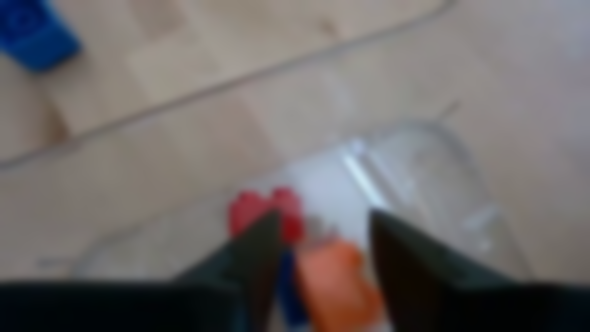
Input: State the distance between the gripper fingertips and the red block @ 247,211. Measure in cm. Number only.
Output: 4.0
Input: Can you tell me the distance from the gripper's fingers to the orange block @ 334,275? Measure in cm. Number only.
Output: 2.2
